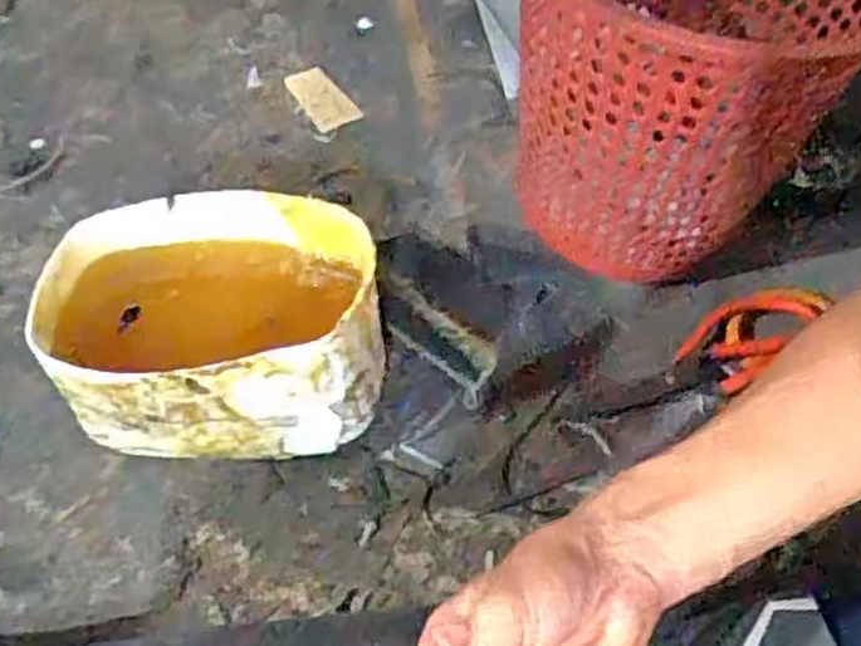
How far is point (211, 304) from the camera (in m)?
0.494
